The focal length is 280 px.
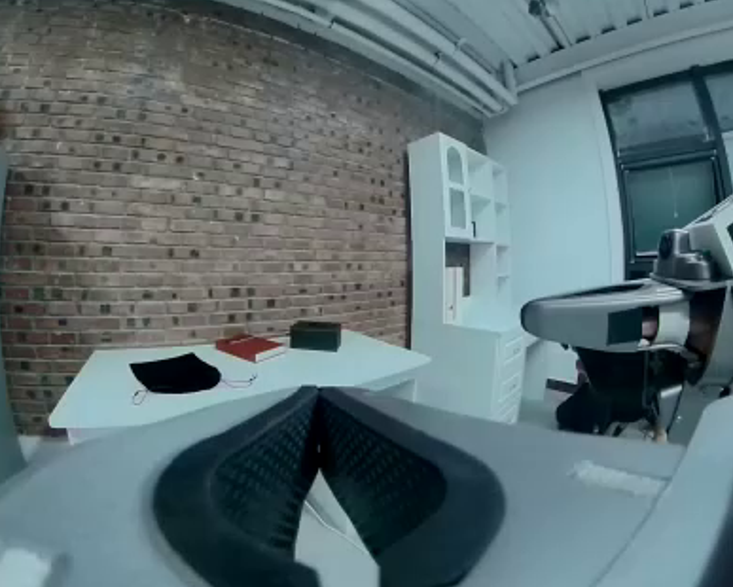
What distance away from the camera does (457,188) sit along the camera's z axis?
170.8 centimetres

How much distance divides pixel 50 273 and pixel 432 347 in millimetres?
1949

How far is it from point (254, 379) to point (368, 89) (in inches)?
71.52

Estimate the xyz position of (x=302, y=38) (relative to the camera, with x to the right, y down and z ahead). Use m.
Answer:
(-0.324, -1.492, 1.258)

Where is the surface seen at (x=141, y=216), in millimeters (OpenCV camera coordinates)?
(-899, -290, 900)

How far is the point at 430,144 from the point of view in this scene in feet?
5.394

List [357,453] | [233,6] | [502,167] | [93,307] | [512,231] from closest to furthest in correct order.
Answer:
[357,453] < [93,307] < [233,6] < [502,167] < [512,231]

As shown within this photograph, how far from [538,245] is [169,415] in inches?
105.57

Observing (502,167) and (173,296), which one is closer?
(173,296)

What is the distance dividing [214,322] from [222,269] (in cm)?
24.2

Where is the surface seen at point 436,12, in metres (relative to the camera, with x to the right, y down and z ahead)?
(0.599, -1.951, 1.476)

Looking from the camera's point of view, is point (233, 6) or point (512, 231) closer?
point (233, 6)

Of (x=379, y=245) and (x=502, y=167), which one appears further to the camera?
(x=502, y=167)

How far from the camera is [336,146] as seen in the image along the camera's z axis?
148.0 cm

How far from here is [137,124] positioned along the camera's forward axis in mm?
819

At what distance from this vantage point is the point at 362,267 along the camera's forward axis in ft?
5.492

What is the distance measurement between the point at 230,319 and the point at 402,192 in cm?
134.0

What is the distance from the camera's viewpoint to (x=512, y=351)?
1.570 meters

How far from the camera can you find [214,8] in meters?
0.908

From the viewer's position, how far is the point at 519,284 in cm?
245.4

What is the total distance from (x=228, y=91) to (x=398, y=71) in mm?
1356

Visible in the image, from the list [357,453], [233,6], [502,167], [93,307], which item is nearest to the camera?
[357,453]

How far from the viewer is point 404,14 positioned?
3.870ft
